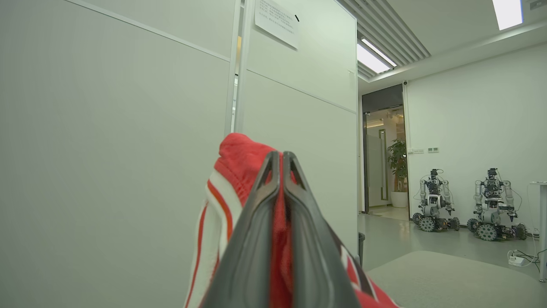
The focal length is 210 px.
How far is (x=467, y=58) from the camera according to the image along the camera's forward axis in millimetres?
3003

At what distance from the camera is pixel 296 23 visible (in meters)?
1.216

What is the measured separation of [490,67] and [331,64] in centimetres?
328.0

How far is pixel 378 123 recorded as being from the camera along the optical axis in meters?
4.493

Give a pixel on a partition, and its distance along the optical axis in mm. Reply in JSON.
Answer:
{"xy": [106, 128], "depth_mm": 639}

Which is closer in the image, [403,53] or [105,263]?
[105,263]

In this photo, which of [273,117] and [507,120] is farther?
[507,120]

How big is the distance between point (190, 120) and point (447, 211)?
3880 mm

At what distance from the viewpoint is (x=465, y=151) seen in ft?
10.174

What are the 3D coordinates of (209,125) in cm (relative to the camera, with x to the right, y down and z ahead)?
(-26.3, -11.8, 86.1)

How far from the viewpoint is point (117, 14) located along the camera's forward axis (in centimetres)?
68.6

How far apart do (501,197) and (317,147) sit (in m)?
3.132

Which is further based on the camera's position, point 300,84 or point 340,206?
point 340,206

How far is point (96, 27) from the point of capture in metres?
0.639

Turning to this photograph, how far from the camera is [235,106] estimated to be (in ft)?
3.084

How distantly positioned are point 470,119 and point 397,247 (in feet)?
7.754

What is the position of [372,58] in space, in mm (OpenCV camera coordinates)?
(1643, -1584, 3408)

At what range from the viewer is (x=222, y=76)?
914 millimetres
